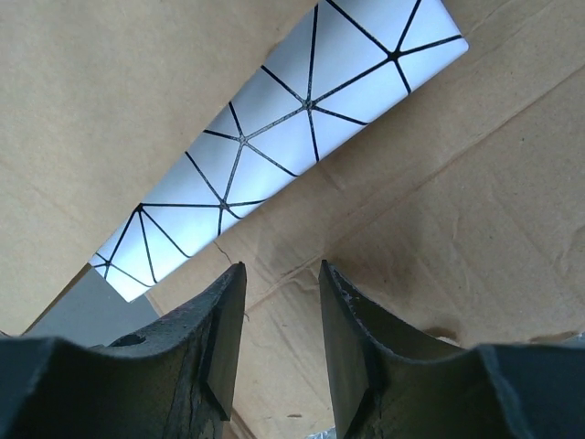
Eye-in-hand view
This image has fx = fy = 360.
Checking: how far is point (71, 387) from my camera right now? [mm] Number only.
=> 34
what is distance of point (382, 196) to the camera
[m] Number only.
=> 0.140
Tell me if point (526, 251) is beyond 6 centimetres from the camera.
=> Yes.
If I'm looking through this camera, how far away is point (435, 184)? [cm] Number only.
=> 13.2
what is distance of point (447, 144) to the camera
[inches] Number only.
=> 5.0
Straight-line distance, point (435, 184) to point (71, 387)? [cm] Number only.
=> 12.7
